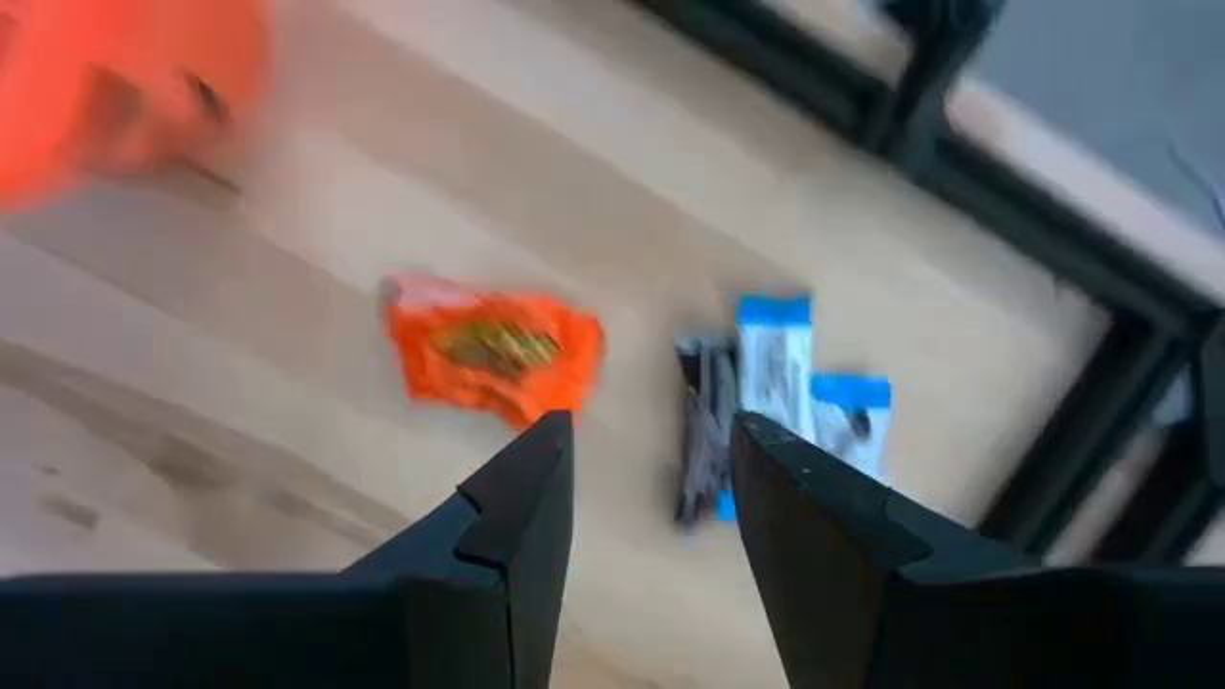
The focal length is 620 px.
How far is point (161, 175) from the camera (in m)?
0.225
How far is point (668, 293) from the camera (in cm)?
24.2
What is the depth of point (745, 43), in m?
0.213
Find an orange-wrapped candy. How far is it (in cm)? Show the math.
Pixel: (500, 351)
Edges: (394, 339), (596, 372)
Size in pixels = √((596 - 394)² + (372 - 339)²) = 205 px
True size ≈ 7.4 cm
Distance from the camera = focal length × true size / size in pixels = 620 × 7.4 / 205 = 22.4 cm
